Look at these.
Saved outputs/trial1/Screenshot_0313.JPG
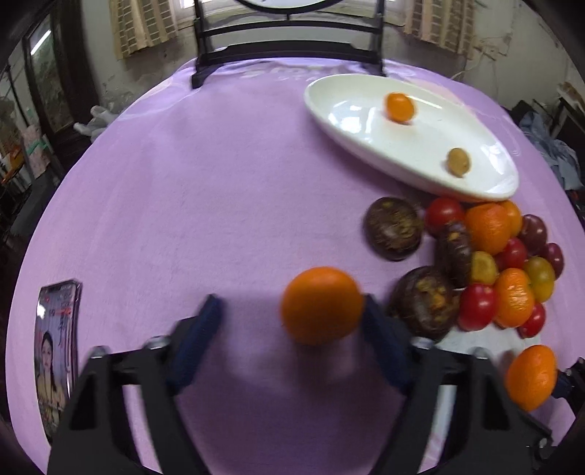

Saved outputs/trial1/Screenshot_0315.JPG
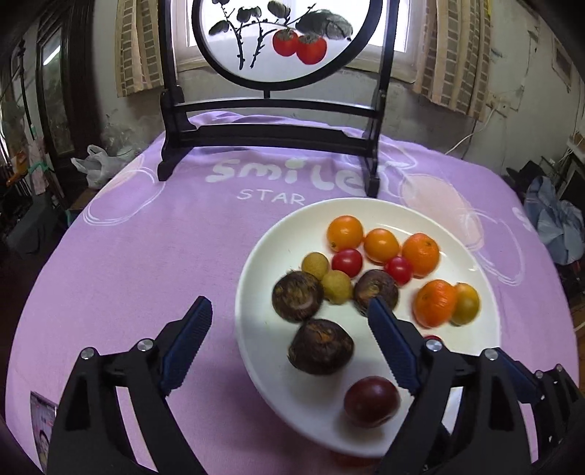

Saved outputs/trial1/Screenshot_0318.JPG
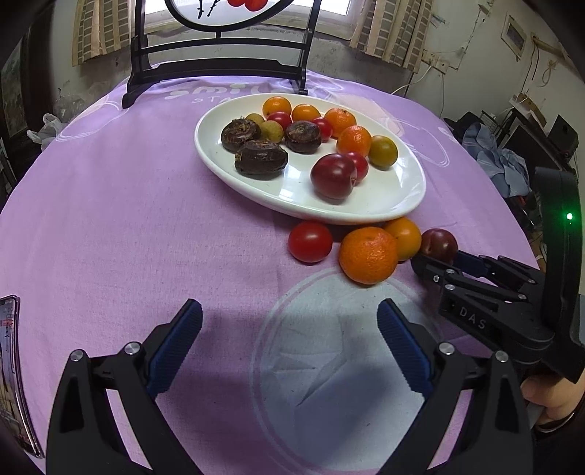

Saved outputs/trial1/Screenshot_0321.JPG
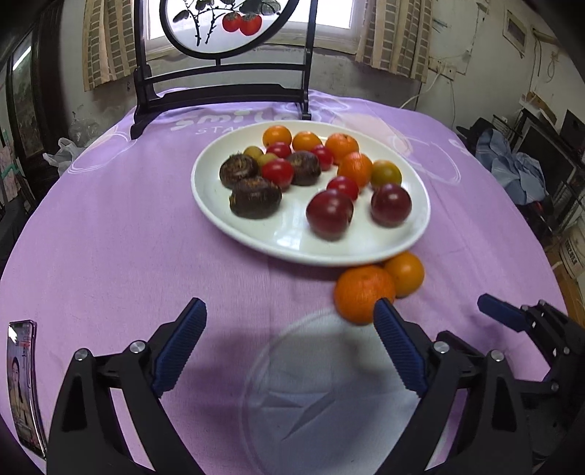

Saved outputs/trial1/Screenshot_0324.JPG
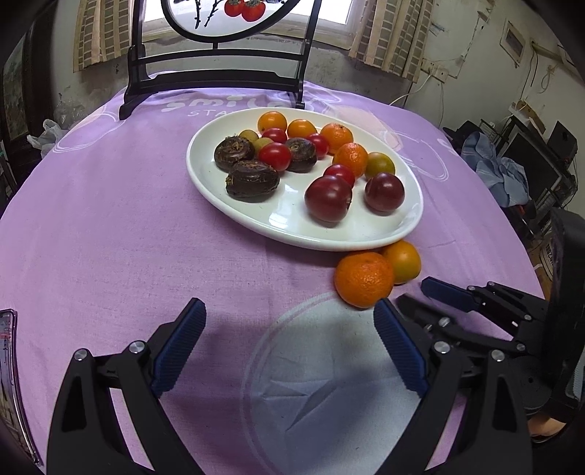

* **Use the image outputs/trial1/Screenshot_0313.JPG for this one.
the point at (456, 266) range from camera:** 9.9 centimeters
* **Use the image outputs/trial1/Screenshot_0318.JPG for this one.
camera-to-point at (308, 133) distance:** 22.1 centimeters
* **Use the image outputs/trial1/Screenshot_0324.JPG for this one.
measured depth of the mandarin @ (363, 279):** 14.0 centimeters
